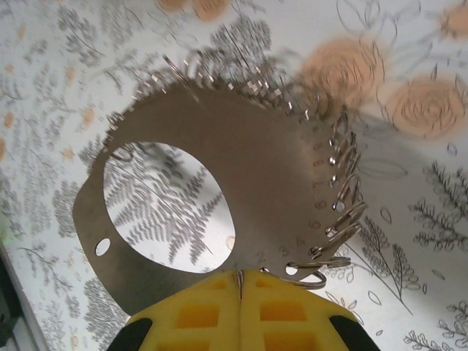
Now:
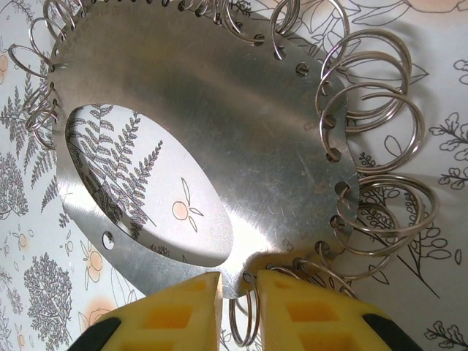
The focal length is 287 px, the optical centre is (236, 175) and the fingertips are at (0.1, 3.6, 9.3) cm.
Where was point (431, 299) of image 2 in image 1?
[408, 316]
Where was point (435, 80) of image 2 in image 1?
[413, 177]
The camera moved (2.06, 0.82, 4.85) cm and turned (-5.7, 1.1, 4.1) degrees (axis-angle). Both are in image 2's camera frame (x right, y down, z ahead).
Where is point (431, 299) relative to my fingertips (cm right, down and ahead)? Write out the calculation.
Match in image 1: (408, 316)
Lens distortion: small
Corrected for the turn = (408, 316) rotated by (5.7, -1.1, -4.1) degrees = (402, 269)
Disparity in y = 269 - 299 = -30 px
Pixels from centre = 269 - 175 = 94 px
Depth = (focal length * move down - pixels from centre * move ahead) / disparity = (287 * 0.82 - 94 * 4.85) / (-30) = (235.34 - 455.9) / (-30) = -220.56 / (-30) = 7.4 cm
Right of the camera = (x - centre x) * depth / focal length = (431 - 236) * 7.4 / 287 = 5.0 cm
Down from the camera = (y - centre y) * depth / focal length = (299 - 175) * 7.4 / 287 = 3.2 cm
From the fingertips = (right, down, depth) - fingertips = (5.0, 3.2, 7.4) - (0.1, 3.6, 9.3) = (4.9, -0.4, -1.9) cm
Between the fingers? maybe
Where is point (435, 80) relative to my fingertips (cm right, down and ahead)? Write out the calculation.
Match in image 1: (413, 177)
Lens distortion: small
Corrected for the turn = (413, 177) rotated by (5.7, -1.1, -4.1) degrees = (405, 136)
Disparity in y = 136 - 80 = 56 px
Pixels from centre = 136 - 175 = -39 px
Depth = (focal length * move down - pixels from centre * move ahead) / disparity = (287 * 0.82 - (-39) * 4.85) / 56 = (235.34 - (-189.15)) / 56 = 424.49 / 56 = 7.6 cm
Right of the camera = (x - centre x) * depth / focal length = (435 - 236) * 7.6 / 287 = 5.3 cm
Down from the camera = (y - centre y) * depth / focal length = (80 - 175) * 7.6 / 287 = -2.5 cm
From the fingertips = (right, down, depth) - fingertips = (5.3, -2.5, 7.6) - (0.1, 3.6, 9.3) = (5.2, -6.1, -1.7) cm
Between the fingers? no
